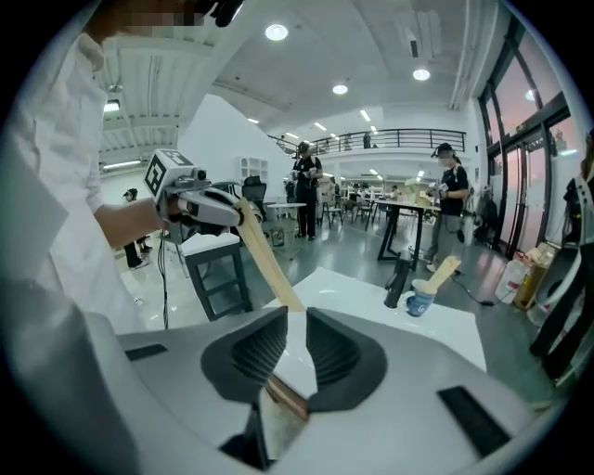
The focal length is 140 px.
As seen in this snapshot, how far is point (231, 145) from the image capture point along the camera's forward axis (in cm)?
292.0

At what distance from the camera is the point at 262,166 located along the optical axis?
3.887 m

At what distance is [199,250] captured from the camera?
2.702 feet

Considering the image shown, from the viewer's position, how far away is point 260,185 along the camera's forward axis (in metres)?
2.323

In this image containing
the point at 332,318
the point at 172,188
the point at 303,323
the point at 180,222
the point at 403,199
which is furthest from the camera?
the point at 403,199

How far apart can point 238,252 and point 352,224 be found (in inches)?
129.53

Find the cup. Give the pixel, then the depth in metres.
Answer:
[423,300], 0.275 metres

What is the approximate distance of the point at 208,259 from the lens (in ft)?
2.871

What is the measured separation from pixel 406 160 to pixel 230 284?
611.8 centimetres

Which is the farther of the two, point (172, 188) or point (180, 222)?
point (180, 222)

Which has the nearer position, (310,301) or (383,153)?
(310,301)

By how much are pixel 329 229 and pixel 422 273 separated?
2.211m

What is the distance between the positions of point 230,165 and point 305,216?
2.360m

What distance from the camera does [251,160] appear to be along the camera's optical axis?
11.598ft

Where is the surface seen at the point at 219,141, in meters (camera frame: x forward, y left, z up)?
(2.601, 1.850, 2.257)

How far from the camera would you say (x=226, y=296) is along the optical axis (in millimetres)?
1202

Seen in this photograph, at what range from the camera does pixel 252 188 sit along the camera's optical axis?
2.356 metres

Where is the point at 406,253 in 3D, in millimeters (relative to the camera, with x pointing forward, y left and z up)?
(312, -277, -39)
